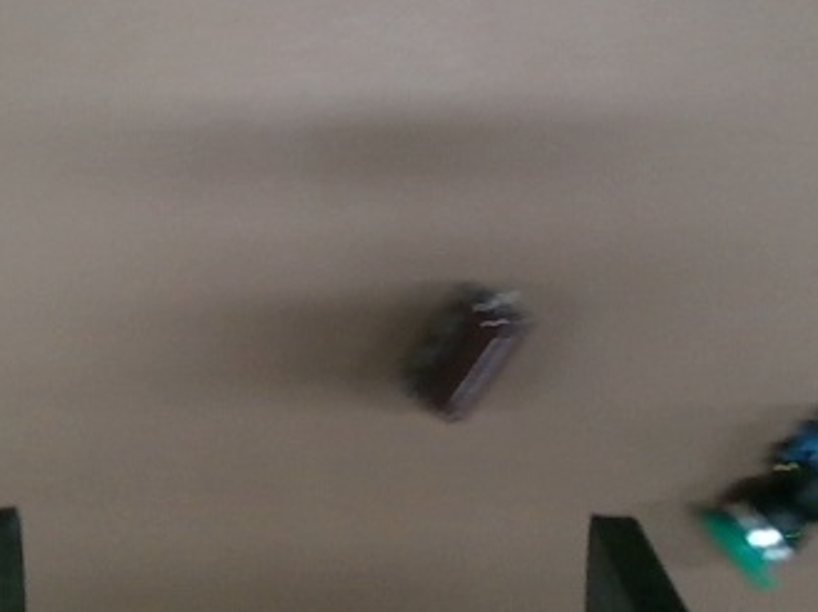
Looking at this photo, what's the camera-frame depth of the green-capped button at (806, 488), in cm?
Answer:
38.9
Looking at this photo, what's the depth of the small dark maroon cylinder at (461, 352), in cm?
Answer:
38.4
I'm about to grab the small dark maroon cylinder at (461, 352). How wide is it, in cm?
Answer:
5.5
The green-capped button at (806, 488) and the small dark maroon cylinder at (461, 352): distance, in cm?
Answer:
15.2
